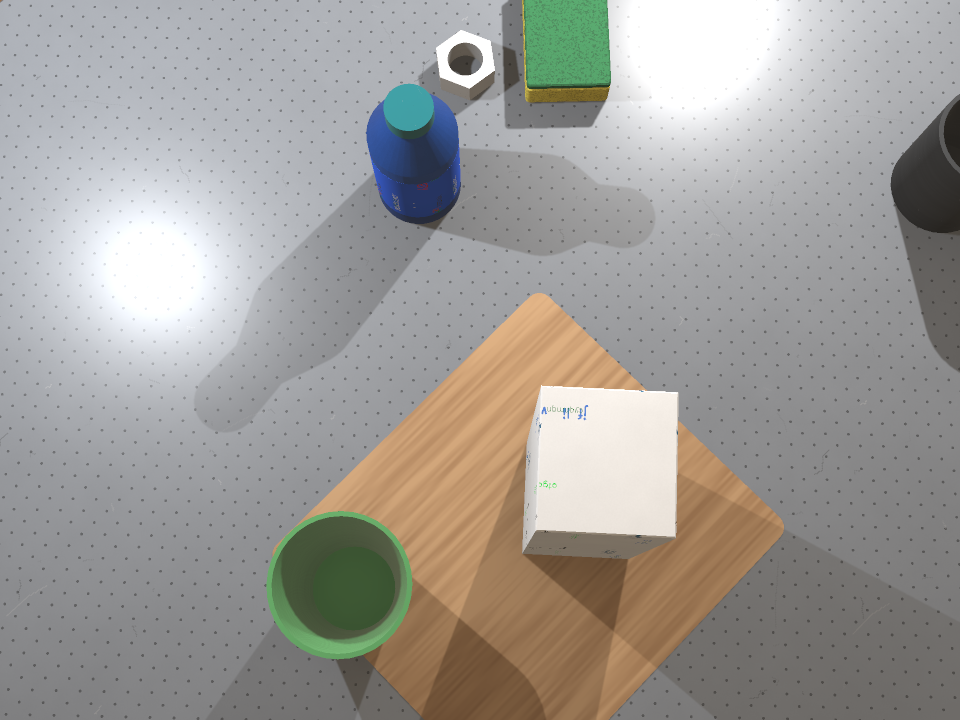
- the cup @ (339, 585) z-depth: 813 mm
- the bottle @ (415, 154) z-depth: 764 mm
- the nut @ (465, 48) z-depth: 883 mm
